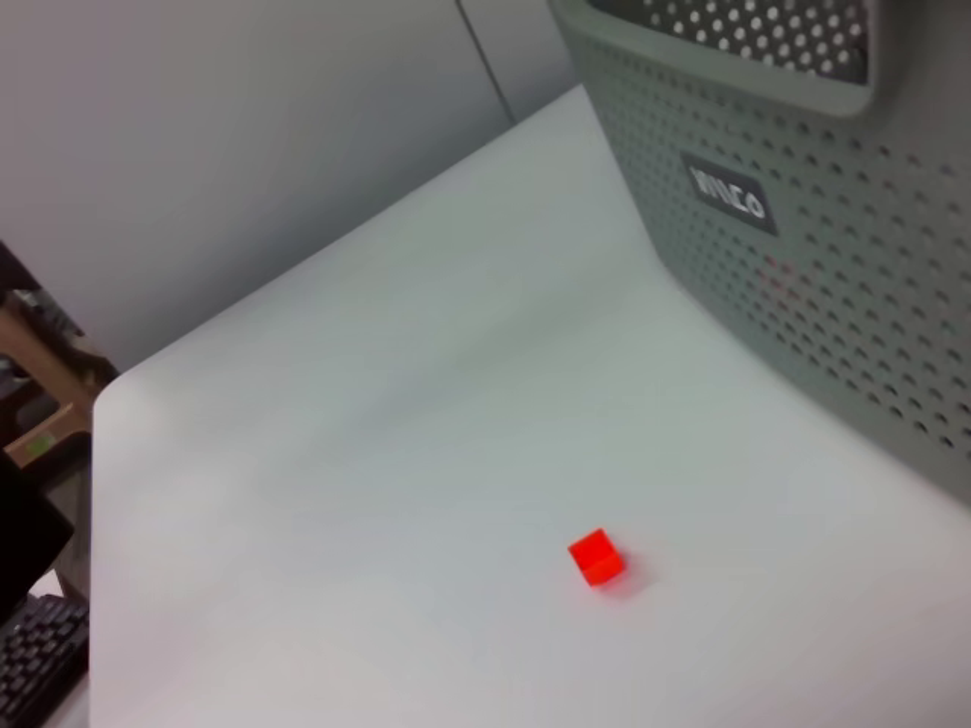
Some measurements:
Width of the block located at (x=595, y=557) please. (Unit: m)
About 0.016 meters
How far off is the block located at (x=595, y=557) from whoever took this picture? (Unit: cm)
About 34.2 centimeters
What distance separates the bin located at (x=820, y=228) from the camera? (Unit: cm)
About 27.0 centimeters
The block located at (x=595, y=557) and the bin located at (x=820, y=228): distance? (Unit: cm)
About 14.4 centimeters
